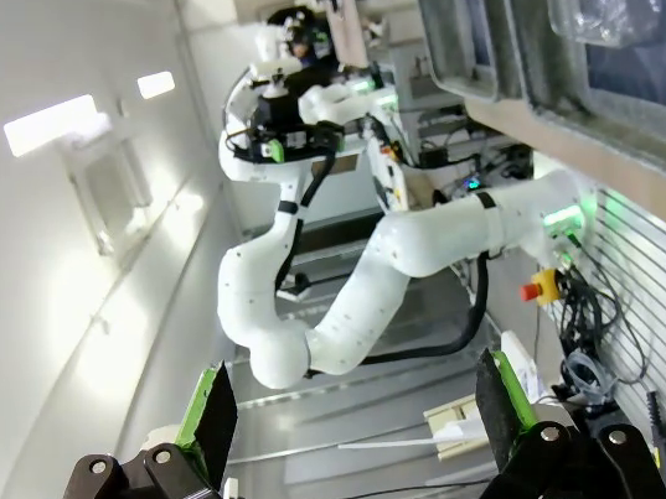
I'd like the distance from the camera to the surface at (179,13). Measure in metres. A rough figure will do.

4.78 m

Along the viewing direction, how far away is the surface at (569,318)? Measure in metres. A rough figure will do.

0.87 m

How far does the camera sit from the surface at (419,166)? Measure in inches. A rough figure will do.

94 in

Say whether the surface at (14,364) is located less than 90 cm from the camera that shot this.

No

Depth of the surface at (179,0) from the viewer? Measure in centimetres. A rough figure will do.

474 cm

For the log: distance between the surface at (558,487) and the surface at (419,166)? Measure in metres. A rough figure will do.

2.40 m

